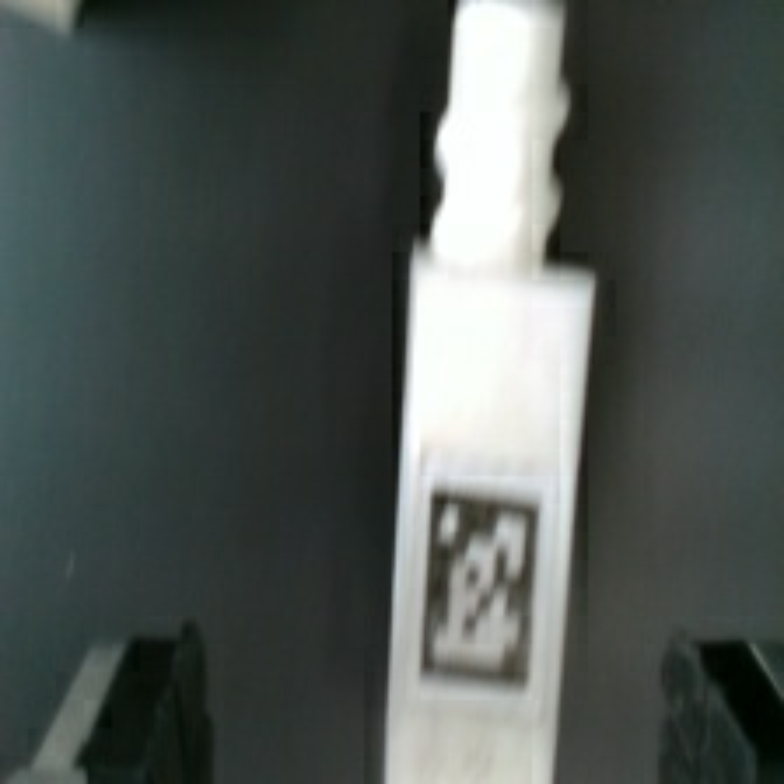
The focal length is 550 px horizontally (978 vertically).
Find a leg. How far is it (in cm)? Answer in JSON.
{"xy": [491, 456], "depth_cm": 9.8}
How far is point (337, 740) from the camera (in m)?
0.134
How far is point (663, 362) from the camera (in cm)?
12.6
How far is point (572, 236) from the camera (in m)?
0.124
